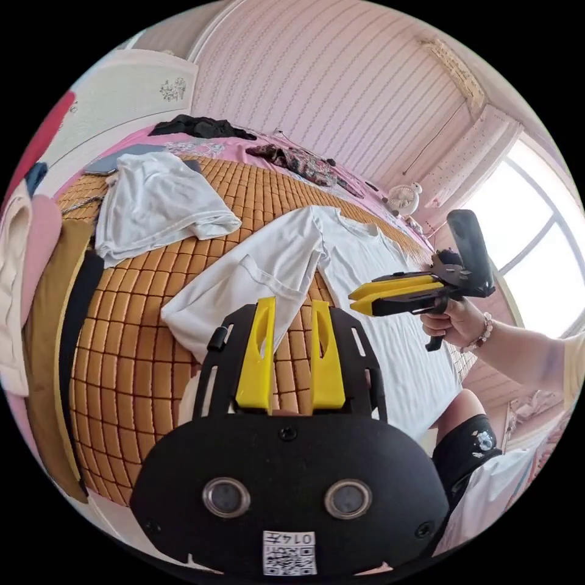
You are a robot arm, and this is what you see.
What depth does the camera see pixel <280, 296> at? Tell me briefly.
Maybe 24.8 cm.
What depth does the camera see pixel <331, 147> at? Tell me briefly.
Maybe 124.9 cm.
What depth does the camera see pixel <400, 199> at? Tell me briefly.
Maybe 99.2 cm.
